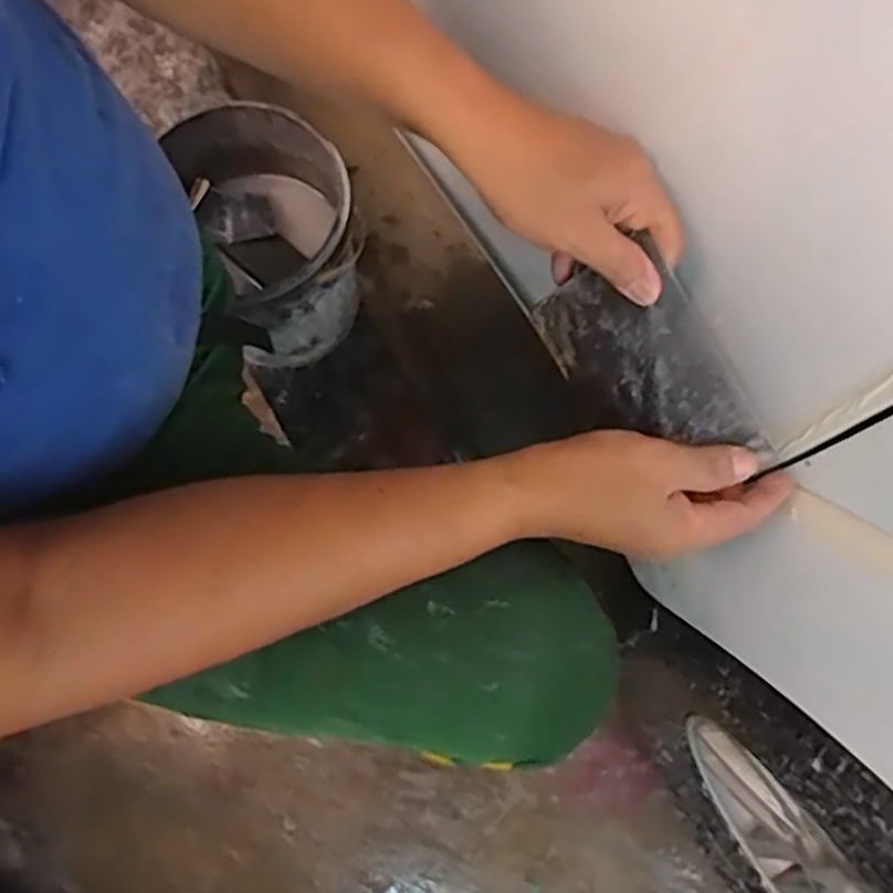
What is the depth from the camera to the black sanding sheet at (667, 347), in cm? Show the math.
Opposite edges: (625, 232), (771, 462)
Physical size across the view ≈ 15.6 cm
Size in the image = √((771 − 625)² + (462 − 232)²) = 272 px
Focal length ≈ 800 px
Depth = focal length × physical size / size in the image = 800 × 15.6 / 272 = 45.9 cm
